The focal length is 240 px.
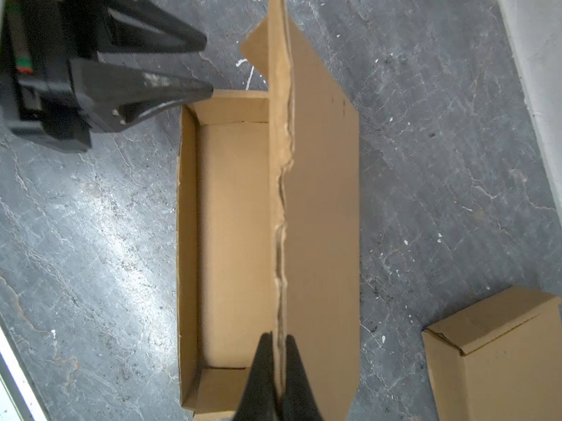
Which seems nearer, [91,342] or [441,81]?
[91,342]

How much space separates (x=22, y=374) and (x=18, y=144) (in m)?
0.216

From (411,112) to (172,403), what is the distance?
442 mm

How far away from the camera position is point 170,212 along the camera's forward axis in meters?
0.260

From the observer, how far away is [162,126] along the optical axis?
0.257m

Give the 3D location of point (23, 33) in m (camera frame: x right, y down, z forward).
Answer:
(-0.121, -0.079, 0.110)

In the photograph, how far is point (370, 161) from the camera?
307 millimetres

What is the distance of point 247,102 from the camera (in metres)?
0.232

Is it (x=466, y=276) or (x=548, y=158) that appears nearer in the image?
(x=466, y=276)

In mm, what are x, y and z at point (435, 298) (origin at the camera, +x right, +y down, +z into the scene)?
(212, 114, 327)

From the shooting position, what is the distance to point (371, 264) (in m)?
0.308

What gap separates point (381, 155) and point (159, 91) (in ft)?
0.862

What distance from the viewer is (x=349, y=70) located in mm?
300

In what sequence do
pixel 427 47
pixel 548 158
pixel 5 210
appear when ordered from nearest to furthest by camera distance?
pixel 5 210, pixel 427 47, pixel 548 158

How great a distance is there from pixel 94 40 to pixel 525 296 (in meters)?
0.529

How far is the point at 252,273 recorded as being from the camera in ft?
0.878

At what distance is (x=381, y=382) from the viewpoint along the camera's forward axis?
12.30 inches

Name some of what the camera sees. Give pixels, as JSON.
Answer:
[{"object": "tall lid panel", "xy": [321, 181]}]
